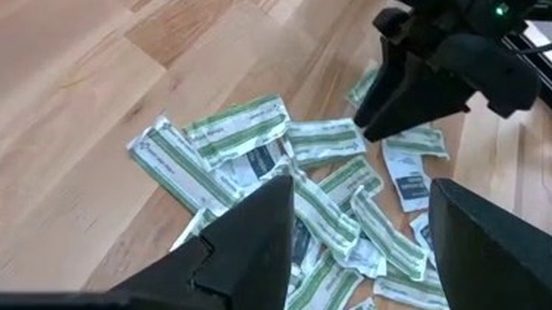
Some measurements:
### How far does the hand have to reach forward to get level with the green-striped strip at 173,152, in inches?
about 7.4 in

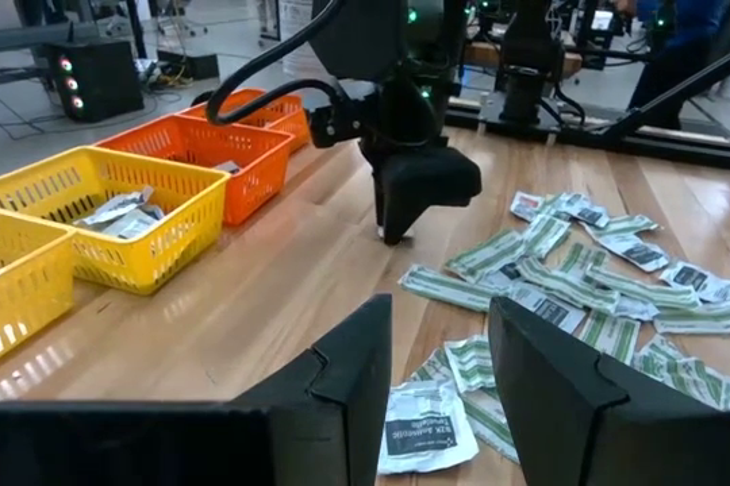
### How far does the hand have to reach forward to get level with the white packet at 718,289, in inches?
about 9.5 in

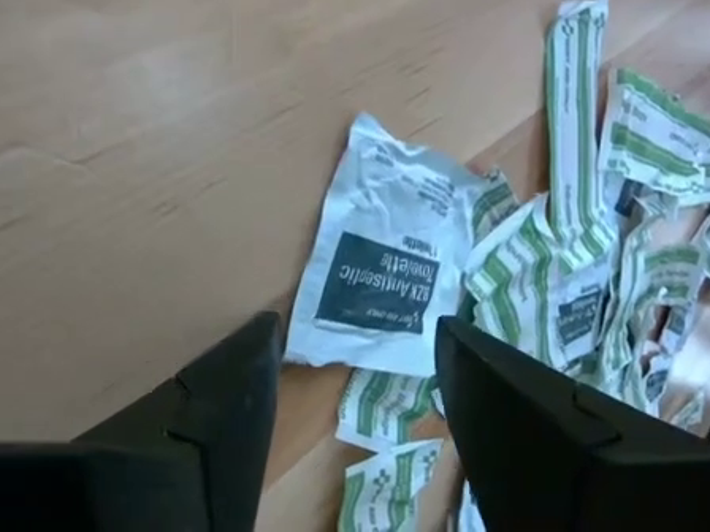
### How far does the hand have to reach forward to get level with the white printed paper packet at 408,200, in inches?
about 0.6 in

